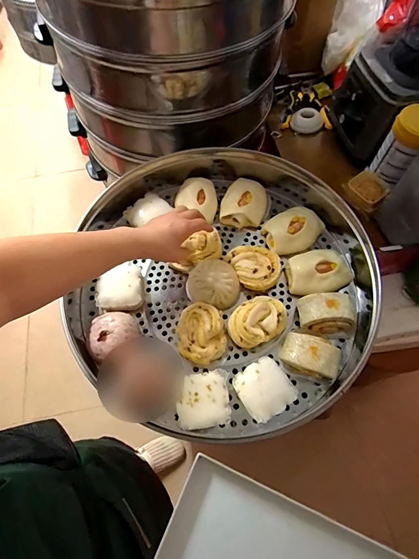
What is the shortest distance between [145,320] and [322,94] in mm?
904

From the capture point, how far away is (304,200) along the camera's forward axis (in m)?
0.71

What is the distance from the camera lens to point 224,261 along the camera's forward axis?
62.0cm

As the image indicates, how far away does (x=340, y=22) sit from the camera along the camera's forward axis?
3.103ft

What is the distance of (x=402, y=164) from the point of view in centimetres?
73.7

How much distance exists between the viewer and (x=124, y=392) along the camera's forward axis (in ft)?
1.79

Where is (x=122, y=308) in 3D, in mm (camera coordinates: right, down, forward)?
(-158, 52, 596)

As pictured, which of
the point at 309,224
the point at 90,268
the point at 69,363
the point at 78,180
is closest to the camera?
the point at 90,268

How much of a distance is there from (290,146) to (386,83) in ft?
0.89

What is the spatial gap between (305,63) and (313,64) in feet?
0.08

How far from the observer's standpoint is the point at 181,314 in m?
0.58

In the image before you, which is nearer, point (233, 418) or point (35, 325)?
point (233, 418)

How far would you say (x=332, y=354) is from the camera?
0.52 metres

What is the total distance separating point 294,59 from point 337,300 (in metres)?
0.86

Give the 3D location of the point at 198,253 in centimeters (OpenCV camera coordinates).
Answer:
(-2.0, -4.7, 61.0)

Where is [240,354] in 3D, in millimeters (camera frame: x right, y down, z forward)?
(54, 130, 570)

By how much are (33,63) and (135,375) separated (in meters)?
2.16

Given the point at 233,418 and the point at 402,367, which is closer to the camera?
the point at 233,418

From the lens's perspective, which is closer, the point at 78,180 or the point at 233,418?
the point at 233,418

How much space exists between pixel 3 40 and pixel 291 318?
2661 mm

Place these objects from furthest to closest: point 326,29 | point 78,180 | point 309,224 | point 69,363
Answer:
point 78,180 > point 69,363 > point 326,29 > point 309,224

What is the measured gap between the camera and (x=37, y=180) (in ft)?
5.77

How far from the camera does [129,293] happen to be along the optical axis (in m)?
0.57
